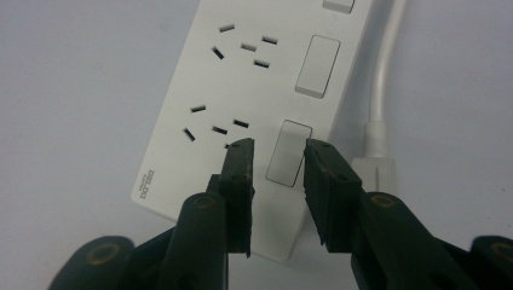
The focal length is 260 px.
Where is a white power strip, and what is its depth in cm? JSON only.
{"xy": [259, 82], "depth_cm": 12.9}
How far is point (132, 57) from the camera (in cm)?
16.9
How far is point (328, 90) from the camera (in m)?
0.124
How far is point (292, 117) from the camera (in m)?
0.125
